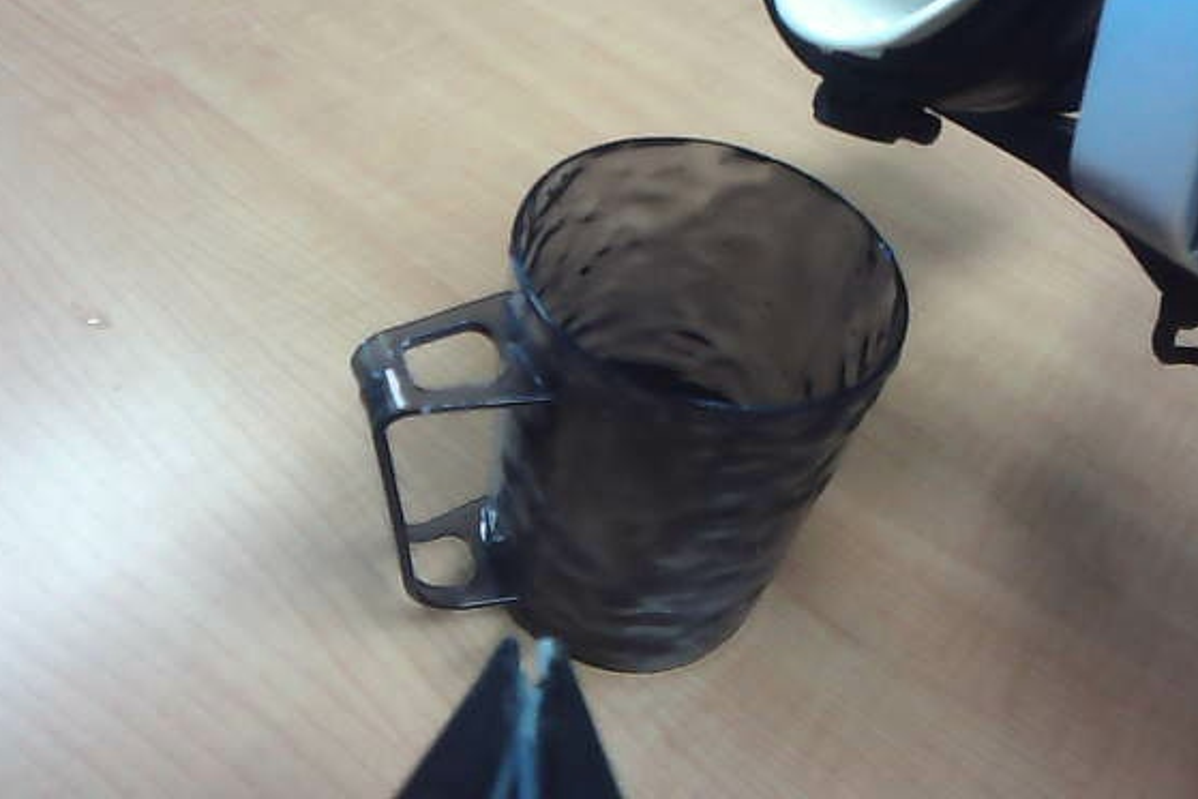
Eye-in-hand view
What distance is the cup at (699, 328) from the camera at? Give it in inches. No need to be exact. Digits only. 9
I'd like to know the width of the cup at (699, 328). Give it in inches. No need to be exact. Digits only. 3
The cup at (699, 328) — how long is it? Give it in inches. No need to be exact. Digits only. 5
